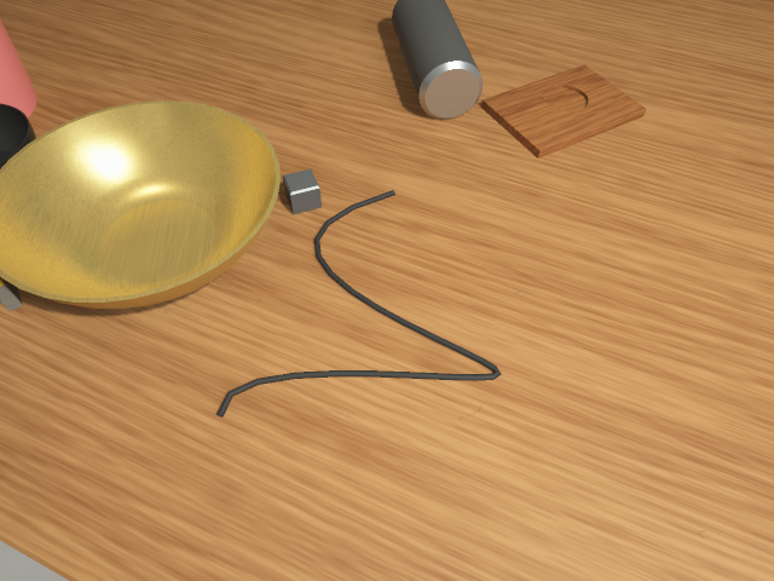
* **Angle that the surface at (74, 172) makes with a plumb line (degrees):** 39
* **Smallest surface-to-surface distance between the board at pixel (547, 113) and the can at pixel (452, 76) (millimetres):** 11
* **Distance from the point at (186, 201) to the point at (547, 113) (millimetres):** 299
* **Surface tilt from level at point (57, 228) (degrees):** 44
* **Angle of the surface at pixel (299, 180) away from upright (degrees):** 90
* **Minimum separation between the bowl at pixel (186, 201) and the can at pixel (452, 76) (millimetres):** 142
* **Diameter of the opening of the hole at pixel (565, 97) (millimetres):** 39
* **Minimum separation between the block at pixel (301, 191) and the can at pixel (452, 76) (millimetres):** 117
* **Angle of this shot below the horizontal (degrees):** 53
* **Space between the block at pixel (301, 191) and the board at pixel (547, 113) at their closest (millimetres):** 172
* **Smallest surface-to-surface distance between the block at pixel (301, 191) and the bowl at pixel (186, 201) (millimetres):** 18
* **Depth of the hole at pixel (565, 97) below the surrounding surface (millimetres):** 3
